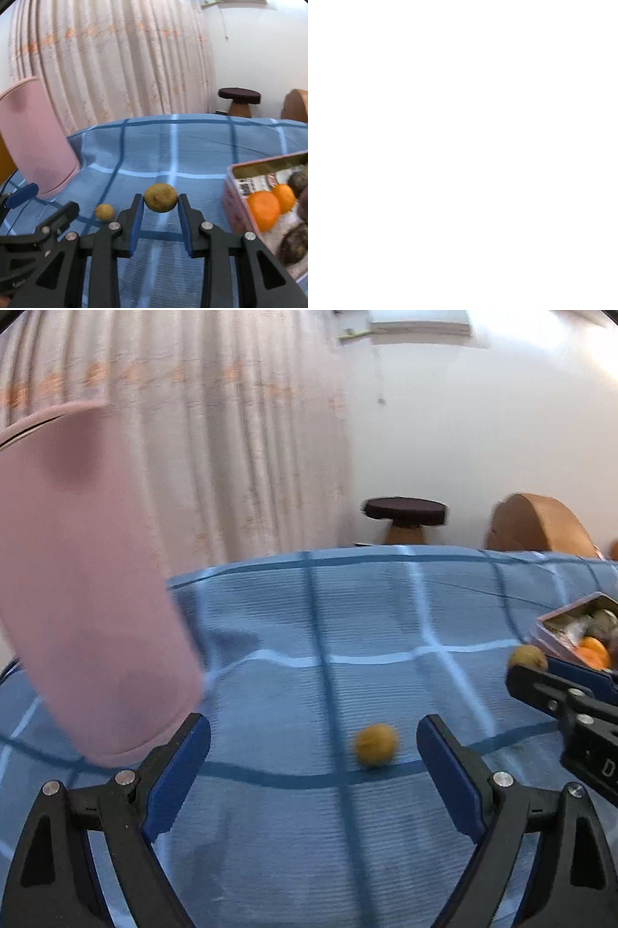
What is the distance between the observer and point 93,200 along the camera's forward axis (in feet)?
0.692

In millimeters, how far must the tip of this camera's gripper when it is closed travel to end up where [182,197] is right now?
25

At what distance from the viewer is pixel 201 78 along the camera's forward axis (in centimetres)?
182.7

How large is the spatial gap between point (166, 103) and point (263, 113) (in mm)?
1720

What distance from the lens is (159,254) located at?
12.4cm

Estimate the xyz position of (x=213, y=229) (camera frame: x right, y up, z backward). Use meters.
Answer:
(0.033, -0.042, -0.069)

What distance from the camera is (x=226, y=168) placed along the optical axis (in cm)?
21.3

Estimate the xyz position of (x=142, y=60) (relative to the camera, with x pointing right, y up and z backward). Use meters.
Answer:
(-0.111, 0.822, -1.086)

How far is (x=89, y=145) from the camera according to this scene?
12.00 inches

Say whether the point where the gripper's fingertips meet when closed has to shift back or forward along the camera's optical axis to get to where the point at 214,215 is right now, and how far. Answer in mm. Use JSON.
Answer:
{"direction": "forward", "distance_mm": 28}

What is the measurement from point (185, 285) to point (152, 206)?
3.43 inches

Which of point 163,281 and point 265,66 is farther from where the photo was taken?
point 265,66

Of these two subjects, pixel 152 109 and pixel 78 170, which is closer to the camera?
pixel 78 170

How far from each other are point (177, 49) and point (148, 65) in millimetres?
588

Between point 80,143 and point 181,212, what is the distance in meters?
0.301

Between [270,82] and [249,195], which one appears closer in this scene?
[249,195]

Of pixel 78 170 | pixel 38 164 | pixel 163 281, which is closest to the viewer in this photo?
pixel 163 281

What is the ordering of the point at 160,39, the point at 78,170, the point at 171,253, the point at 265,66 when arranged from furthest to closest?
the point at 265,66 → the point at 160,39 → the point at 78,170 → the point at 171,253

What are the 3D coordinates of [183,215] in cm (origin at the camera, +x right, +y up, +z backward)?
(2.0, -4.1, -8.9)

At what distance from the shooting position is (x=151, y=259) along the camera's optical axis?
0.121m

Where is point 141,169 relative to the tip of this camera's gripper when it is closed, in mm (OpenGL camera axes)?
(-28, 16, -127)

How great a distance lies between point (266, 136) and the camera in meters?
0.203

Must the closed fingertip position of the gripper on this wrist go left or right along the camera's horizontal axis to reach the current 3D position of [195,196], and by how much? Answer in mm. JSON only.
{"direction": "right", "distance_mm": 49}

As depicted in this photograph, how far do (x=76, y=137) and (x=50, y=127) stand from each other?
10.0cm

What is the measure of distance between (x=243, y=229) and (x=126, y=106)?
119.3cm

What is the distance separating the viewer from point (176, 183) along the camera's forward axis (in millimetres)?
206

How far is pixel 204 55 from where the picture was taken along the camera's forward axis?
1.701 meters
